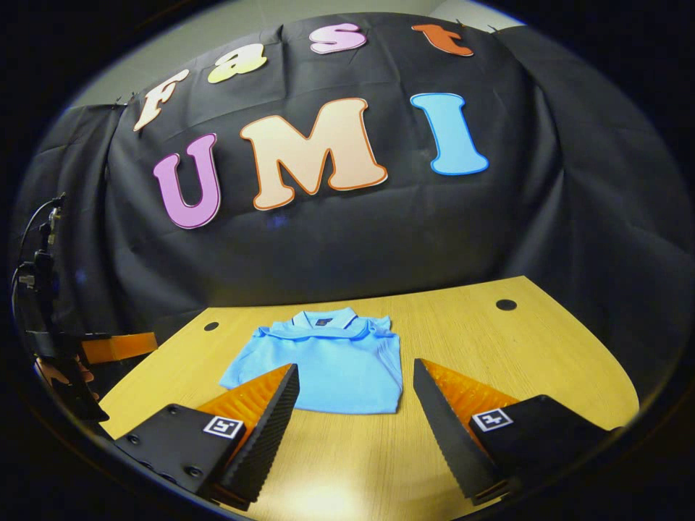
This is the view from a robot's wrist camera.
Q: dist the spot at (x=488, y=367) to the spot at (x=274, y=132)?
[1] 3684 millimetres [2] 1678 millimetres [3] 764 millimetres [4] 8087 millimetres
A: 3
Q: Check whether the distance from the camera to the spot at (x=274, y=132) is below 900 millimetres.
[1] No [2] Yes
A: 2
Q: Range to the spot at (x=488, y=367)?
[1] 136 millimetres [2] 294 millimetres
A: 2
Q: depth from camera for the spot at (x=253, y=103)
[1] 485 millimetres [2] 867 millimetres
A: 1
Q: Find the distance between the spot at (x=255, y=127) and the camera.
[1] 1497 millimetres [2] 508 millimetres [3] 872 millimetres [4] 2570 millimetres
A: 2
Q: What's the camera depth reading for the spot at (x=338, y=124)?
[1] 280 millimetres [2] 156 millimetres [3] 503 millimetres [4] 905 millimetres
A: 3
